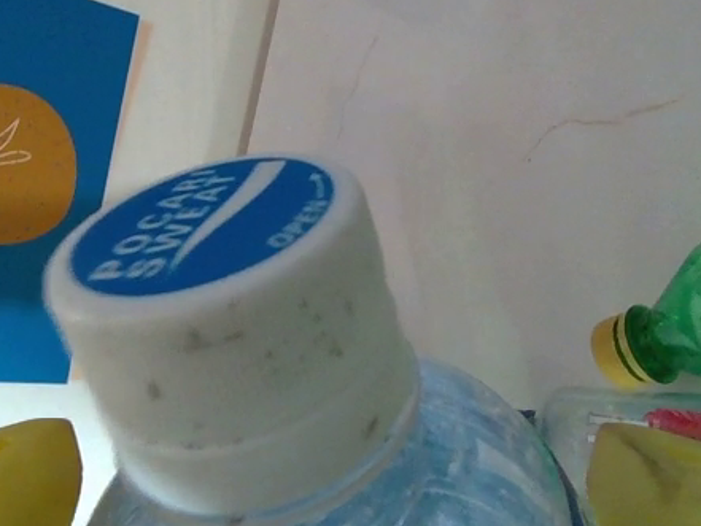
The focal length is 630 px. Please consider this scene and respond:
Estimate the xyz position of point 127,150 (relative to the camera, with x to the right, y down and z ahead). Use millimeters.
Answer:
(-243, -123, 666)

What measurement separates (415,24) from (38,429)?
0.43 meters

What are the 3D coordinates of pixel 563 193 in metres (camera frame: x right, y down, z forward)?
(0.113, -0.037, 0.335)

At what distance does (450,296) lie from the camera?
396mm

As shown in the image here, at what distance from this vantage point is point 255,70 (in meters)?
0.73

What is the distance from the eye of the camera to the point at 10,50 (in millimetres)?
584

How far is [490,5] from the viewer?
396mm

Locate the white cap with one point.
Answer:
(226,323)

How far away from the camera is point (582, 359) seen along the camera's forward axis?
31.6 centimetres

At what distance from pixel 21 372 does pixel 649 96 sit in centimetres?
63.2

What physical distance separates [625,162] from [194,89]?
0.52m

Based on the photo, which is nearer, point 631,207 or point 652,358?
point 652,358

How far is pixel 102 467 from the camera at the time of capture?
0.72 m

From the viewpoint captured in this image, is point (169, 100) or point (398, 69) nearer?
point (398, 69)

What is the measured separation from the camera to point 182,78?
68.2cm

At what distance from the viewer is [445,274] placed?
402 mm

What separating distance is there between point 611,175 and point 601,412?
12.5 cm
